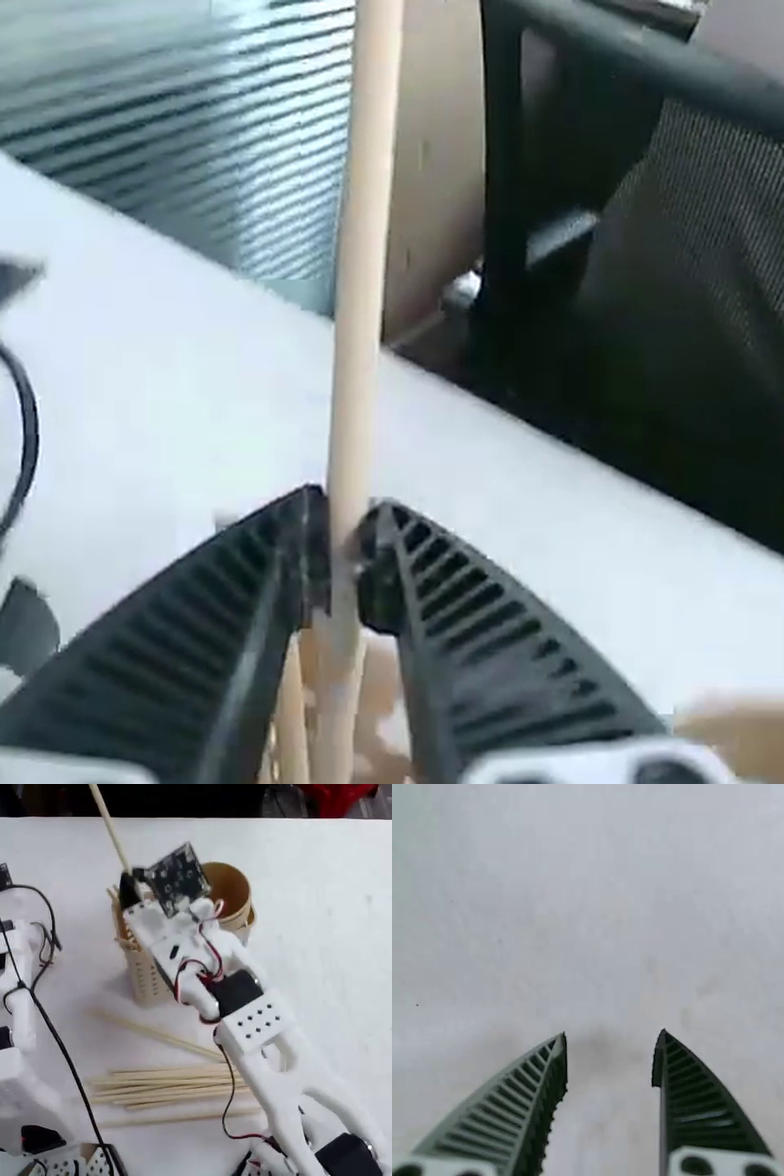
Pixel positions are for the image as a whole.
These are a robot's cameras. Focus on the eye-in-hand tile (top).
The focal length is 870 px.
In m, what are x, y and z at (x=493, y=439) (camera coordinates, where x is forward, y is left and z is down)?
(0.436, -0.051, 0.024)

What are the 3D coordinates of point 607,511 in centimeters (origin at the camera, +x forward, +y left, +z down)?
(41.1, -10.1, 5.6)

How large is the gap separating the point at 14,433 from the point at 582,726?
1.189 ft

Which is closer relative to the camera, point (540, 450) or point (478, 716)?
point (478, 716)

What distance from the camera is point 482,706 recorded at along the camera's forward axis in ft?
0.288

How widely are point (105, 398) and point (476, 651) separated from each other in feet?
1.165

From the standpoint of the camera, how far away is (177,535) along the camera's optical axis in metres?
0.365

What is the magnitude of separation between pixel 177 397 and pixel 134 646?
341 mm

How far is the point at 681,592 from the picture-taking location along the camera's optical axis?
0.382 meters

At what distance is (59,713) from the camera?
0.280 feet

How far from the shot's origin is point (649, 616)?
370mm

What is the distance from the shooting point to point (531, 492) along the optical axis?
0.413m

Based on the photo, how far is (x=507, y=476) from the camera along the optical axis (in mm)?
418

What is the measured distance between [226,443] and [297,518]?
0.294 meters

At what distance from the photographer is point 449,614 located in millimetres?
102

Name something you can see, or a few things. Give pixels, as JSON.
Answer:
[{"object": "held chopstick", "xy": [368, 198]}]

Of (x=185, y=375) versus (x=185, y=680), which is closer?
(x=185, y=680)
